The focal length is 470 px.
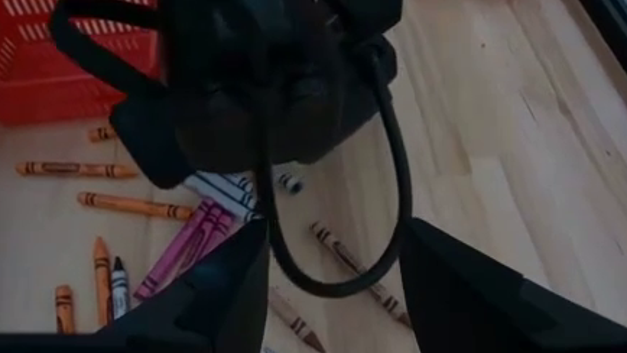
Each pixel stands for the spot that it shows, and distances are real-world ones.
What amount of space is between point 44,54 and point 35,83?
0.347ft

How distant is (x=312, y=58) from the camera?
14.6 centimetres

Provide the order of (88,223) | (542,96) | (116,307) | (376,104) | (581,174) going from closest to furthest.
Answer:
(376,104)
(116,307)
(88,223)
(581,174)
(542,96)

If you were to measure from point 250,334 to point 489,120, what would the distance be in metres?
0.331

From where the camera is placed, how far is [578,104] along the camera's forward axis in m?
0.380

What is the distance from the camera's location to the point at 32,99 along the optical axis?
326 mm

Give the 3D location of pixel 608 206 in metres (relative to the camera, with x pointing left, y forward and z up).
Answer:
(-0.205, 0.335, -0.020)

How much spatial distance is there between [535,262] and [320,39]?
9.25 inches

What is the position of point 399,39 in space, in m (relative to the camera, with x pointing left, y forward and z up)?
(-0.076, 0.414, 0.121)

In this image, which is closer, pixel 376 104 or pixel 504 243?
pixel 376 104

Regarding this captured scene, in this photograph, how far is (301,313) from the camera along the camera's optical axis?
0.958 ft

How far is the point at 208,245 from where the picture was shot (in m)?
0.308

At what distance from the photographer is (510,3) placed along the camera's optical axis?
44.0cm

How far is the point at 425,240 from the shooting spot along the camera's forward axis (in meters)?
0.094

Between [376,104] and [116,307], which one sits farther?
[116,307]

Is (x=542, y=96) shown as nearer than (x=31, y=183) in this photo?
No

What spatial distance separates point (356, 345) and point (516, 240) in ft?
0.425

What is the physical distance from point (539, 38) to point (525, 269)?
22.1cm

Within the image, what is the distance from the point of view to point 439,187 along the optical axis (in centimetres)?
34.0

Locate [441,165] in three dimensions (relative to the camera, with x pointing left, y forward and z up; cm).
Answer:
(-9.3, 34.9, 0.8)

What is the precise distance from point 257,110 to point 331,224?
182 millimetres

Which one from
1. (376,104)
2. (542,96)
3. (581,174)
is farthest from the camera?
(542,96)

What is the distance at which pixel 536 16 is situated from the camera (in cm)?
43.2
